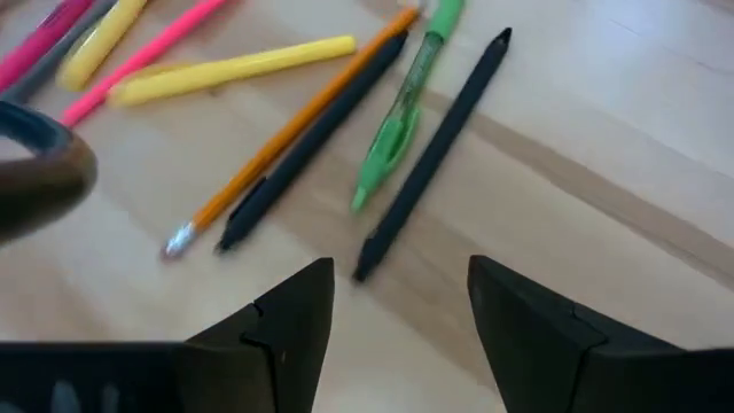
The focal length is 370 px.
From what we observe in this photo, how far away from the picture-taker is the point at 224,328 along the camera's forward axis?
0.065 metres

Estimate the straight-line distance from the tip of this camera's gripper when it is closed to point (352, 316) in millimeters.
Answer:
62

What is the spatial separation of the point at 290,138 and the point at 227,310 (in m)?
0.088

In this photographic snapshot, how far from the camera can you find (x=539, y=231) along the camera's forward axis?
0.534ft

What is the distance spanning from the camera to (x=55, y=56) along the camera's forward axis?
8.70 inches

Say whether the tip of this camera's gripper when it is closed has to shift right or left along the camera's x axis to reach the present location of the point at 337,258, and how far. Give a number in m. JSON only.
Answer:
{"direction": "left", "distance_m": 0.025}

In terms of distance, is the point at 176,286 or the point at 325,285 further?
the point at 176,286

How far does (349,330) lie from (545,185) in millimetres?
109

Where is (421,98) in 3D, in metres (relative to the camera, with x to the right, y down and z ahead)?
(0.026, -0.057, 0.187)

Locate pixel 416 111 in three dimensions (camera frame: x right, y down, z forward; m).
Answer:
(0.023, -0.049, 0.183)

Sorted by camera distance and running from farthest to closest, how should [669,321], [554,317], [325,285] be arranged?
[669,321]
[325,285]
[554,317]

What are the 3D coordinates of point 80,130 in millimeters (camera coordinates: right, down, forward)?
(-163, -45, 207)

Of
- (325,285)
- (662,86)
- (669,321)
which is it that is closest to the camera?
(325,285)

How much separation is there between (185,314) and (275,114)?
10.8 centimetres

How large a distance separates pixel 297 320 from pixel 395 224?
10.2 centimetres

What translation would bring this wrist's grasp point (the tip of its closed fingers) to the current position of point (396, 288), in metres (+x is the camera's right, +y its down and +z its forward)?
(0.002, 0.015, 0.054)

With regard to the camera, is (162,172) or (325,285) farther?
(162,172)

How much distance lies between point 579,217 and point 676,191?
43 mm

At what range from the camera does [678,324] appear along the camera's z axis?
0.483ft

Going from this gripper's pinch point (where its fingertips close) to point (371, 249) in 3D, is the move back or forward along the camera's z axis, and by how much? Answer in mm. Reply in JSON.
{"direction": "forward", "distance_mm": 57}

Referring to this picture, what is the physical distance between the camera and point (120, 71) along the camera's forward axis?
0.207 m

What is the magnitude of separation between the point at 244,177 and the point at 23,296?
127mm

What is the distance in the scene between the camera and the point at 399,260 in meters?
0.167

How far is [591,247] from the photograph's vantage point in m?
0.159

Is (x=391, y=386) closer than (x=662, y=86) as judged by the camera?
Yes

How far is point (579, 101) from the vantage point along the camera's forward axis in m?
0.177

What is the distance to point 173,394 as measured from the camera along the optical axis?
0.036 m
